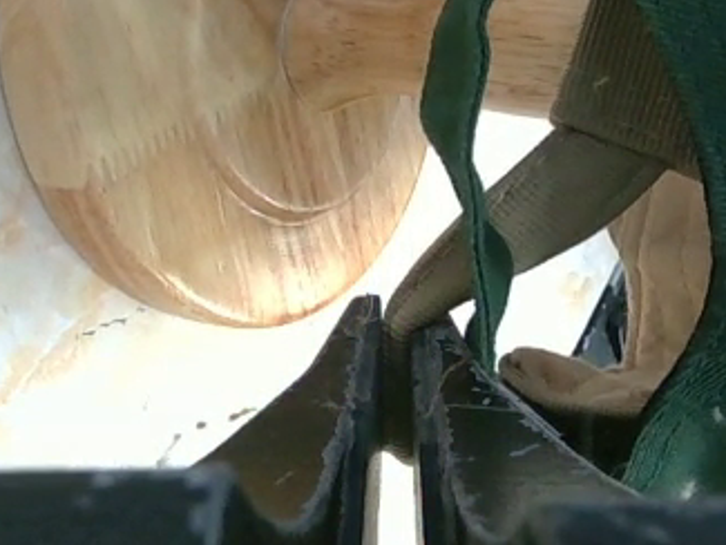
Prompt: How much depth separates pixel 278,407 from pixel 23,389 in meters? Return JSON.
Response: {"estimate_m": 0.103}

Prompt: Point to a wooden stand, then give the depth in meters. Return JSON.
Response: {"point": [148, 34], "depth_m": 0.190}

Prompt: What depth would a depth sensor at the camera report for pixel 653,85 in meters? Return JSON.
Response: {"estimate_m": 0.124}

